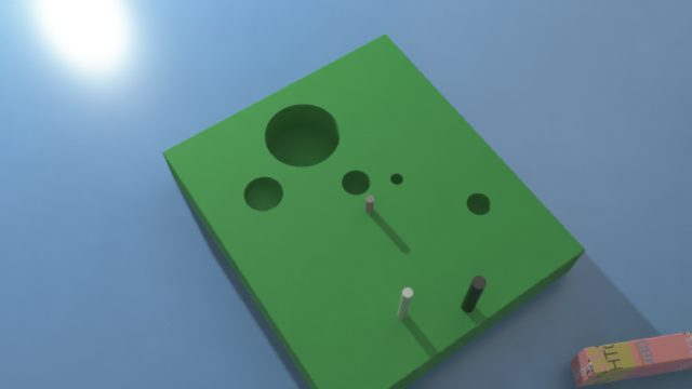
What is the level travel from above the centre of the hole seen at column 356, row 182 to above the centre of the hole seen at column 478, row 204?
8.2 cm
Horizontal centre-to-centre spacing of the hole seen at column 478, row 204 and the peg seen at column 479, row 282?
7.2 cm
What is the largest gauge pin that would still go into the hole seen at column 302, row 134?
5.2 cm
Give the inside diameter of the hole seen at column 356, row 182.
1.9 cm
